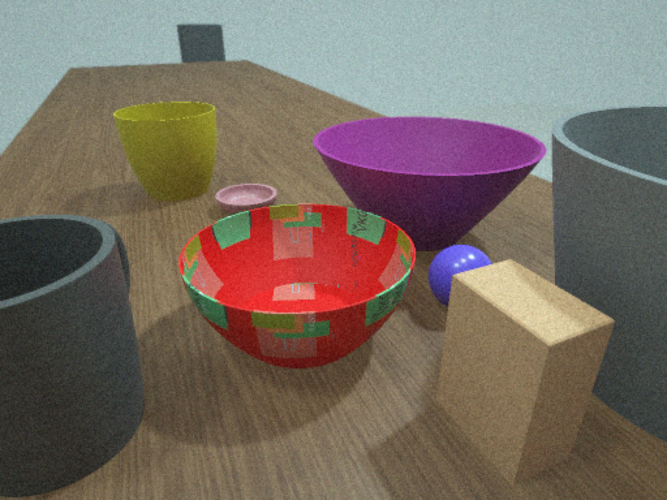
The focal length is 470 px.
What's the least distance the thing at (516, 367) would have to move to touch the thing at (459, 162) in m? About 0.091m
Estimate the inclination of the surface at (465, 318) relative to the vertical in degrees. About 0°
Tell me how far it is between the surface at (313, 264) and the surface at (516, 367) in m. About 0.167m
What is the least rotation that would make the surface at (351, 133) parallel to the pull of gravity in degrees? About 28°
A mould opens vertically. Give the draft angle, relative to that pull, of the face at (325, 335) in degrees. About 17°
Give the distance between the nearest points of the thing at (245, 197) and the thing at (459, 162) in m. About 0.073m
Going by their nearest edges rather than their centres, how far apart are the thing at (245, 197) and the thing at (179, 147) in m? About 0.027m
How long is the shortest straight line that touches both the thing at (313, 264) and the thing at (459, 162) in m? About 0.020m
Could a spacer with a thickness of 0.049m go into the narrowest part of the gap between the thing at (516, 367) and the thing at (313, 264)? No
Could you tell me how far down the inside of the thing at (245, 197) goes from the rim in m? About 0.011m
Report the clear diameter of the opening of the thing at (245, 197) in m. About 0.049m
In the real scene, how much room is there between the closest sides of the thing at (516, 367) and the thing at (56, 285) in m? About 0.133m
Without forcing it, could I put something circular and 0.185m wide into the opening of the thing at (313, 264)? No
